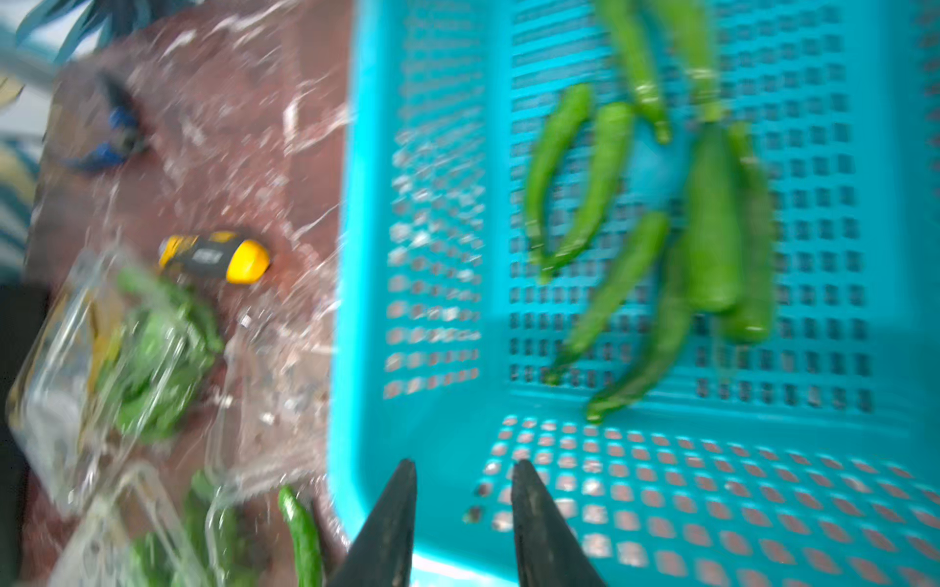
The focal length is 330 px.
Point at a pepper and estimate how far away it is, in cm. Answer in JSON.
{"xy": [641, 249], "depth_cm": 16.7}
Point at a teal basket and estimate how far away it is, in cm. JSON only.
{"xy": [765, 475], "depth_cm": 13.4}
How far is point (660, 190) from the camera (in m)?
0.188
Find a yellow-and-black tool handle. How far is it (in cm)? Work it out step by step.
Position in the image: (226, 255)
Edges: (211, 277), (219, 231)
Apparent span = √((219 − 211)² + (277 − 231)²) = 47 px
Actual span ≈ 3.8 cm
Depth = focal length × actual span / apparent span = 330 × 3.8 / 47 = 26.7 cm
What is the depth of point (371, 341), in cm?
13.0
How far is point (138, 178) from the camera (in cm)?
37.6
